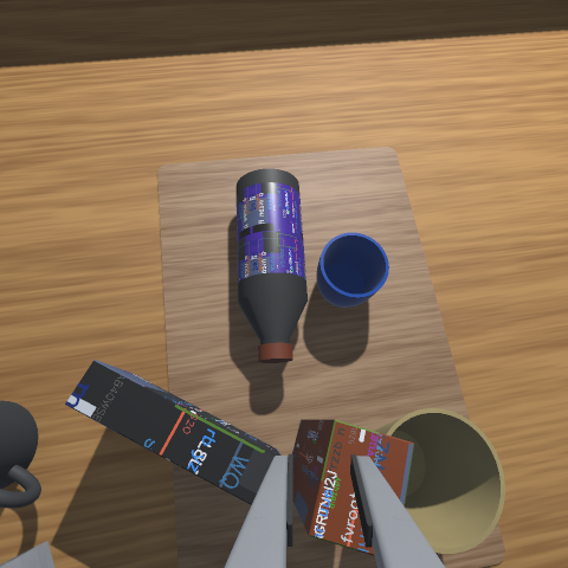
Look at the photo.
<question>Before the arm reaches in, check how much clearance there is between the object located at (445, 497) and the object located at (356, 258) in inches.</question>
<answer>~4.0 inches</answer>
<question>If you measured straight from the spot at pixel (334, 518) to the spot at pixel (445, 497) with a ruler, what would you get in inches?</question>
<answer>~6.6 inches</answer>
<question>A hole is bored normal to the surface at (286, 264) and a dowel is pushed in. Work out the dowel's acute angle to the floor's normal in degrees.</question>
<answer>~23°</answer>
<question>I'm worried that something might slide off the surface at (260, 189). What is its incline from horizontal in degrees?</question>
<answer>~15°</answer>
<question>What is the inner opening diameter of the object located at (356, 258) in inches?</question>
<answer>~2.2 inches</answer>
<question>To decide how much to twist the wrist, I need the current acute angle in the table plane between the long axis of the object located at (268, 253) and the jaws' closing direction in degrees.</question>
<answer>~87°</answer>
